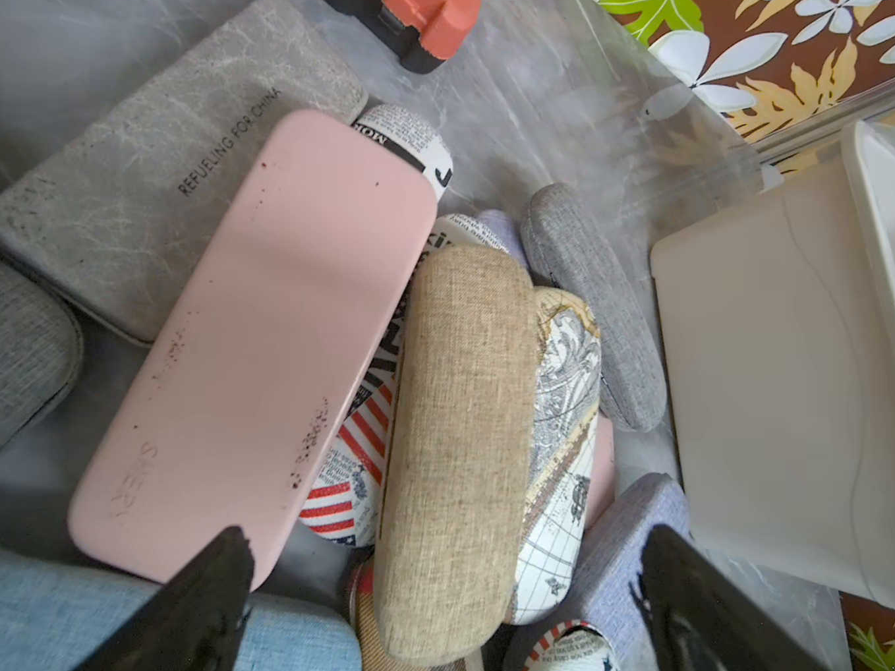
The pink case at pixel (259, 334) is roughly 2.7 in across.
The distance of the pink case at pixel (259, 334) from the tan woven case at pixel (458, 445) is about 3.3 in.
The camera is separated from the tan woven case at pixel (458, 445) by 6.8 in.
